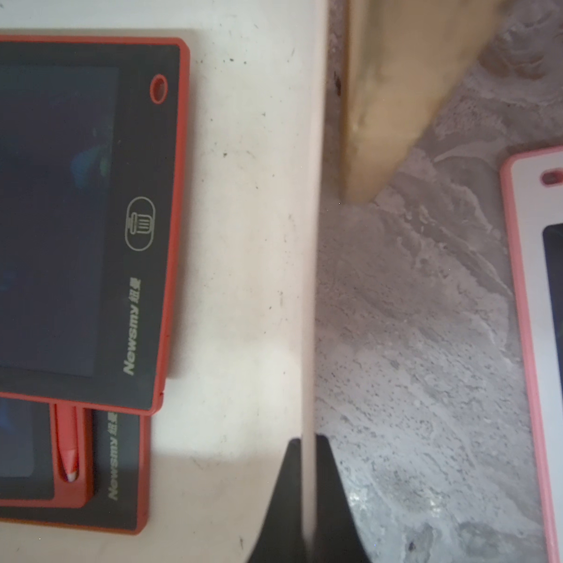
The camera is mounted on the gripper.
[request] To extend this photo's scene beyond the writing tablet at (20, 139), continuing away from the gripper, should I add canvas on the left or right edge?
[reply] Left.
[request] Reading the picture as a north-up map, is the stylus further south than the writing tablet?
[reply] Yes.
